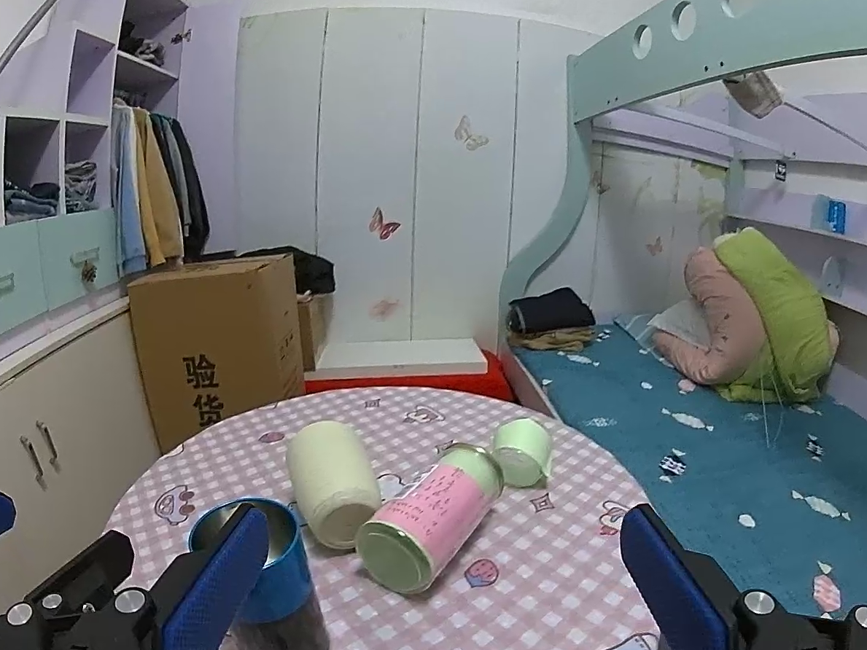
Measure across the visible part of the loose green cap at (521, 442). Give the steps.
True size ≈ 7.1 cm
Edges: (521, 418), (521, 487)
Size in pixels = 487 - 418 = 69 px
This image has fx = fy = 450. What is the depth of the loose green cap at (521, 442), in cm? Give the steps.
Distance from the camera = focal length * true size / size in pixels = 450 * 7.1 / 69 = 46.3 cm
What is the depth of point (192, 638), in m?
0.07
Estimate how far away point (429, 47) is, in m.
1.46
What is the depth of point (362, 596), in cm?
31.9
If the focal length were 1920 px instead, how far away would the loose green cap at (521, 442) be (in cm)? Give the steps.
Distance from the camera = focal length * true size / size in pixels = 1920 * 7.1 / 69 = 197.6 cm
